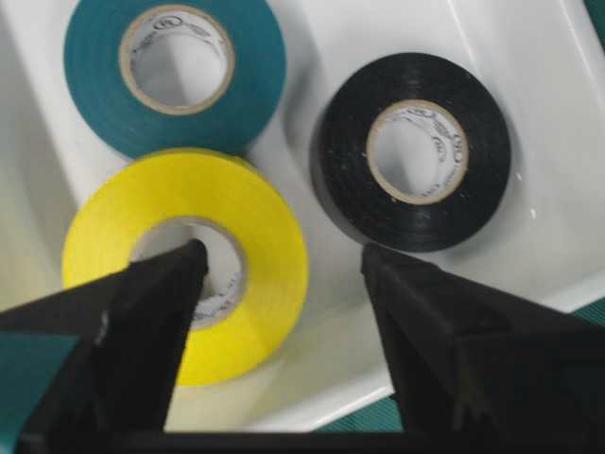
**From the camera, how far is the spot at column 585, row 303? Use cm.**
Approx. 21.4 cm.

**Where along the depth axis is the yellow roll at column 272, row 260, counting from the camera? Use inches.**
Approx. 7.7 in.

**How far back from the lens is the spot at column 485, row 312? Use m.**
Approx. 0.098 m.

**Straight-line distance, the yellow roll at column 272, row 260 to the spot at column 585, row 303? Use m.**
Approx. 0.111 m.

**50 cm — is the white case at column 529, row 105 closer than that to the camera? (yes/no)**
Yes.

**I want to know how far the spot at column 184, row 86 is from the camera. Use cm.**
Approx. 21.5 cm.

